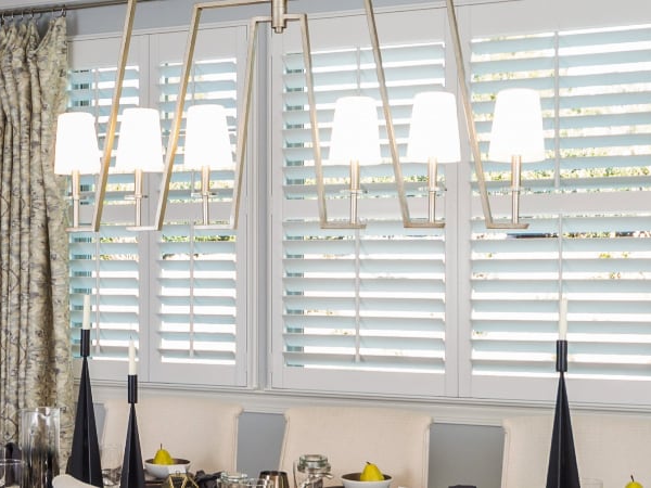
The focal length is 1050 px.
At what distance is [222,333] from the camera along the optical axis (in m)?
4.01

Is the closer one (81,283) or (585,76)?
(585,76)

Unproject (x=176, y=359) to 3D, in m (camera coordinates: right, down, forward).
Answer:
(-0.58, 0.45, 4.12)

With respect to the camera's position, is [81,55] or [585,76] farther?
[81,55]

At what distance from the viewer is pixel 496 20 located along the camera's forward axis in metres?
3.60

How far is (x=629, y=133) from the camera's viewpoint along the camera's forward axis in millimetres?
3426

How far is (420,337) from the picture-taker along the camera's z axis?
3708 mm

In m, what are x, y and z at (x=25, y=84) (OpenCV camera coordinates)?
(-1.20, -0.64, 4.26)

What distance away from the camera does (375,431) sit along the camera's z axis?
309 centimetres

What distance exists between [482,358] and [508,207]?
533mm

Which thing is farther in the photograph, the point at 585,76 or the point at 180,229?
the point at 180,229

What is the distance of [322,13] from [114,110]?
72.8 inches

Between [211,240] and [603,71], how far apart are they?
1.59 metres

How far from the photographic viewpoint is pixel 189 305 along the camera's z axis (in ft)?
13.4

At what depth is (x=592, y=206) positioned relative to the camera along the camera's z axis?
11.4 feet

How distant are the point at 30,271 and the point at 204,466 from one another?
137 cm

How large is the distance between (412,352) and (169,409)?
90 cm

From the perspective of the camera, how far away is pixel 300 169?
3.89 m

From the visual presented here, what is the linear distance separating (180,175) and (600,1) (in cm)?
172

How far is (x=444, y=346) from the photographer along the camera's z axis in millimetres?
3682

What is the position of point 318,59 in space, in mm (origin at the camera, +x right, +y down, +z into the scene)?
(-25, -688, 3899)
